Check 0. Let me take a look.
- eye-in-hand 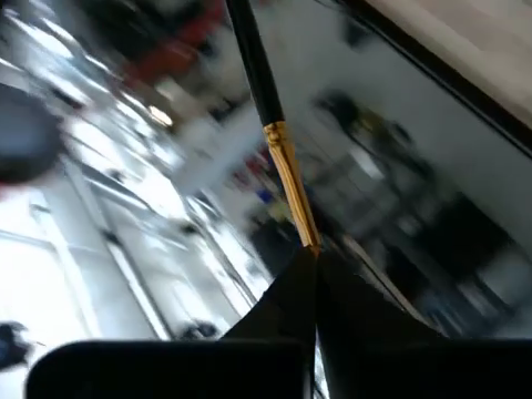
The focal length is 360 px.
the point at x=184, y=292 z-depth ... 12.1 feet
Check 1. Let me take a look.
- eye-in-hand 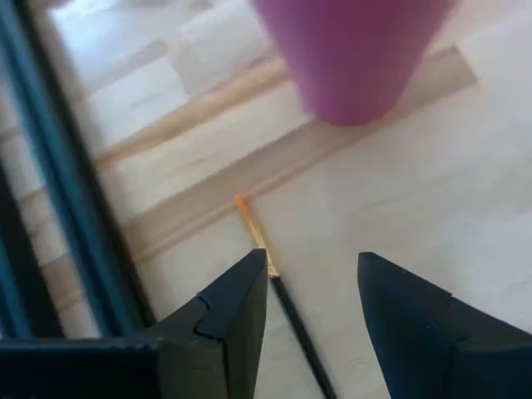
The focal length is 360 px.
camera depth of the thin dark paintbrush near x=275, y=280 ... 0.6 feet
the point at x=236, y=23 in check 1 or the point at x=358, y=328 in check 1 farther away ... the point at x=236, y=23 in check 1
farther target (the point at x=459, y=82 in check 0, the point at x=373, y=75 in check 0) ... the point at x=373, y=75 in check 0
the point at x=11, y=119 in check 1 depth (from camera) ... 0.7 feet
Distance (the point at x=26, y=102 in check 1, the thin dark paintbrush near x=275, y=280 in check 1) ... 0.6 feet
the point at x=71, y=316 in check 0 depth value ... 8.8 feet
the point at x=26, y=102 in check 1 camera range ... 0.7 feet
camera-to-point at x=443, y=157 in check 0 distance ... 7.9 feet
